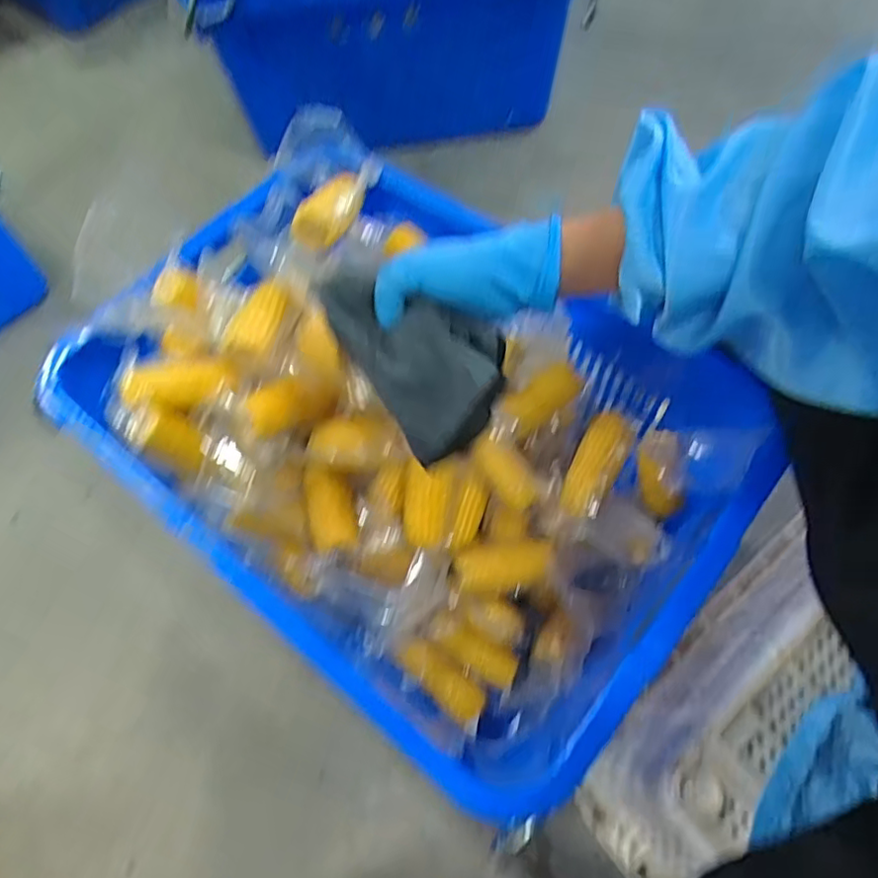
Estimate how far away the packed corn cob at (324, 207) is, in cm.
66.2
